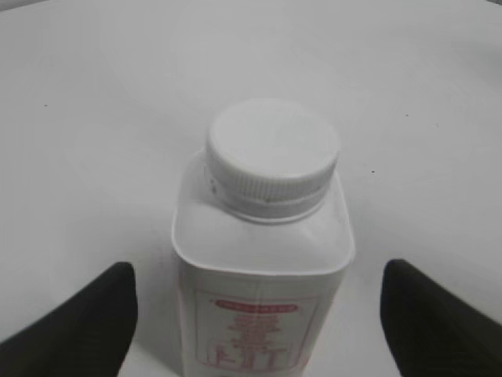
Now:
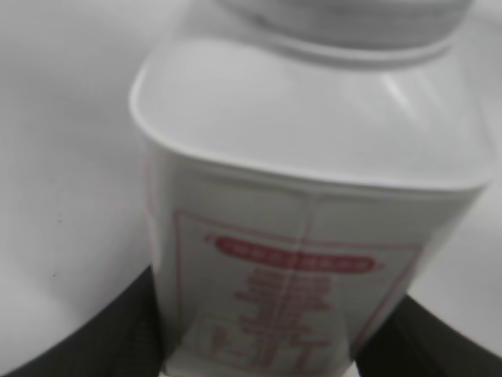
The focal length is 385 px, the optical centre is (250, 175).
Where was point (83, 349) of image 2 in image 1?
on the gripper
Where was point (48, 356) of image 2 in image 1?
on the gripper
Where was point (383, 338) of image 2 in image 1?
on the gripper
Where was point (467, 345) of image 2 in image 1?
on the gripper
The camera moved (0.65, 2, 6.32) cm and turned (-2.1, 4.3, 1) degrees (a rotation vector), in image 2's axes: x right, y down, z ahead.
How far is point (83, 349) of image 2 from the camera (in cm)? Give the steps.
Match in image 1: it moves with the camera, so can't triangulate
Depth by eye ≈ 7.5 cm
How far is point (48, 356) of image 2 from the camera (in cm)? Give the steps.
Match in image 1: it moves with the camera, so can't triangulate
Depth by eye ≈ 7.2 cm
